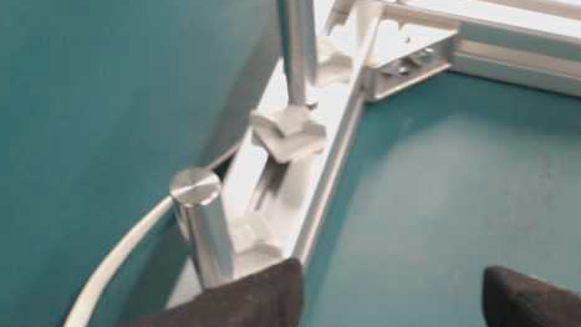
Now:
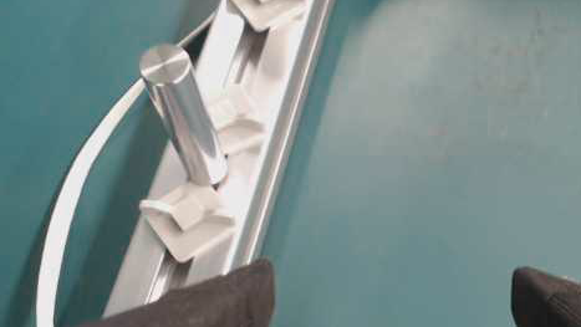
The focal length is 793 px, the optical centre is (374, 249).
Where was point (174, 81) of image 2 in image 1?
[203, 202]
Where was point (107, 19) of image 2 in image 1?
[135, 146]
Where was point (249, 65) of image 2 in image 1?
[269, 194]
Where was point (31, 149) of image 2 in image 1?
[50, 266]
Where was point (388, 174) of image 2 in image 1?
[399, 305]
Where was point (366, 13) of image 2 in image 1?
[382, 151]
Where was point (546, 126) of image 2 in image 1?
[555, 264]
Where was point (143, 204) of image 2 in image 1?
hidden
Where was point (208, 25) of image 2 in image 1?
[232, 154]
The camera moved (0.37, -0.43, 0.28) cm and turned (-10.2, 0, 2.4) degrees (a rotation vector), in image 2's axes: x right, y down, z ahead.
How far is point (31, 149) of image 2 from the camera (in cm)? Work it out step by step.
Same point in image 1: (50, 266)
Lens distortion: small
Corrected for the turn = (50, 266) rotated by (10.2, 0, -2.4) degrees = (45, 138)
Parallax in x = 45 - 31 = 14 px
Pixels from centre = 45 - 374 = -329 px
Depth = (focal length × move right - pixels from centre × move ahead) / parallax = (793 × 0.37 - (-329) × 0.28) / 14 = (293.41 - (-92.12)) / 14 = 385.53 / 14 = 27.5 cm
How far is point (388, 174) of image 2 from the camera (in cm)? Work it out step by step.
Same point in image 1: (399, 305)
Lens distortion: small
Corrected for the turn = (399, 305) rotated by (10.2, 0, -2.4) degrees = (398, 162)
Parallax in y = 162 - 174 = -12 px
Pixels from centre = 162 - 249 = -87 px
Depth = (focal length × move down - pixels from centre × move ahead) / parallax = (793 × (-0.43) - (-87) × 0.28) / (-12) = (-340.99 - (-24.36)) / (-12) = -316.63 / (-12) = 26.4 cm
